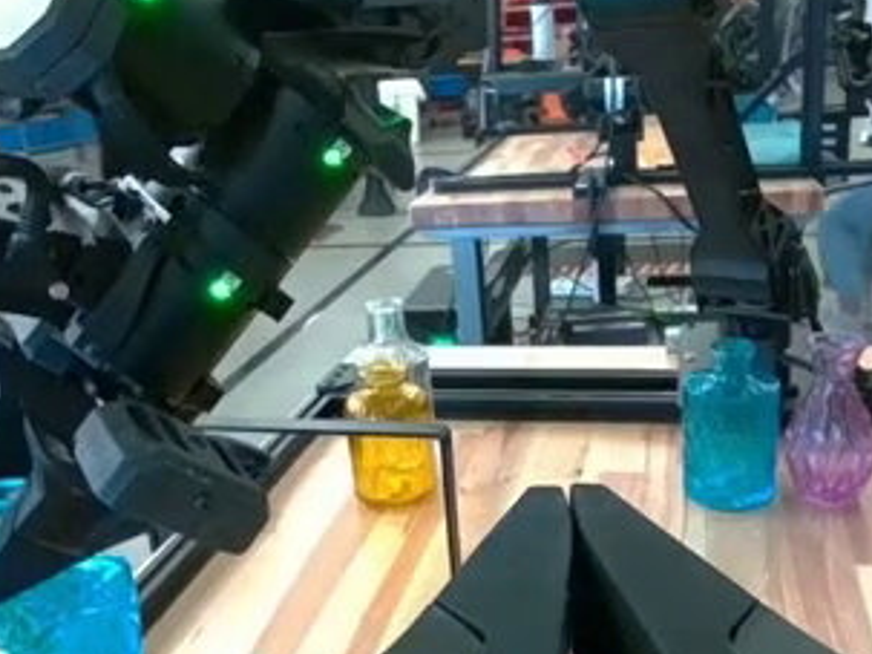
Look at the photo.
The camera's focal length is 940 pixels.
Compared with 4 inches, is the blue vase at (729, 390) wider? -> No
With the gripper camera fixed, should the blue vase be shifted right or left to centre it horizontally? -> Left
